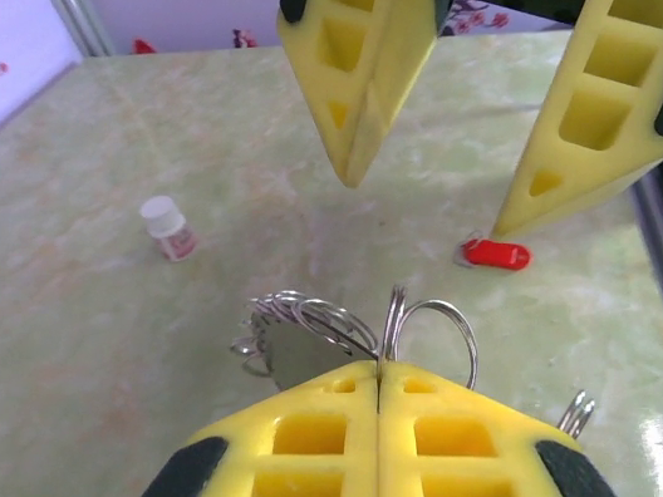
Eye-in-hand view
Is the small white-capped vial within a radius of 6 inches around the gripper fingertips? no
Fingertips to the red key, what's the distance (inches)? 11.1 inches
